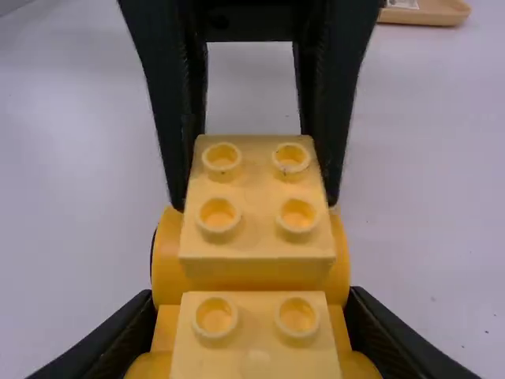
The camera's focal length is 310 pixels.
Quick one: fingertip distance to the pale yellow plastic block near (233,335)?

Approximately 3.8 cm

